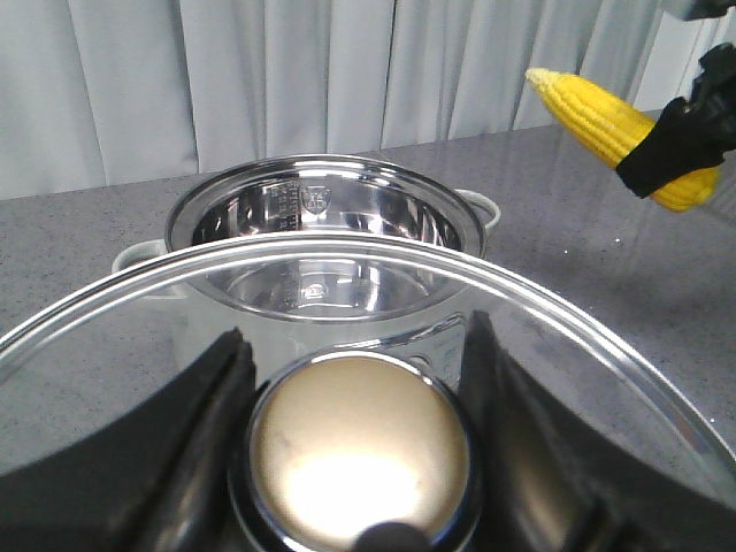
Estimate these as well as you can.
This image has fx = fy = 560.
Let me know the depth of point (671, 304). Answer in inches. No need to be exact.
23
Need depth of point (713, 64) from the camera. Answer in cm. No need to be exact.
38
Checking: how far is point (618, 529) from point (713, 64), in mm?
412
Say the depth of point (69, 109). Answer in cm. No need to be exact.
66
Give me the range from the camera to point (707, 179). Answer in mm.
414
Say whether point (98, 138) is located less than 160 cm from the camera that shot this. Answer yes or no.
Yes.
